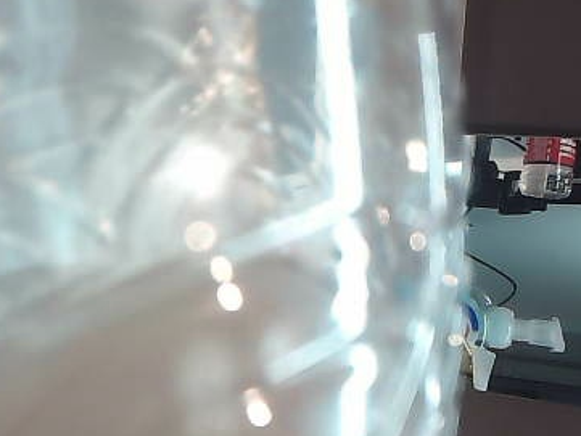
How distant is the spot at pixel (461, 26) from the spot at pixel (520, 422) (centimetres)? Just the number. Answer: 30.6
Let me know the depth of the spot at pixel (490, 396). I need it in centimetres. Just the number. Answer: 58.3
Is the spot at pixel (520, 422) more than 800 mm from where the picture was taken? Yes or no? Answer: No.
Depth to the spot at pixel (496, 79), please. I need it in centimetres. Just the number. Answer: 54.6
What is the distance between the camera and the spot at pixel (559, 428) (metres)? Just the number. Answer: 0.564
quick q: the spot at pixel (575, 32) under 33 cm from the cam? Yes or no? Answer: No.
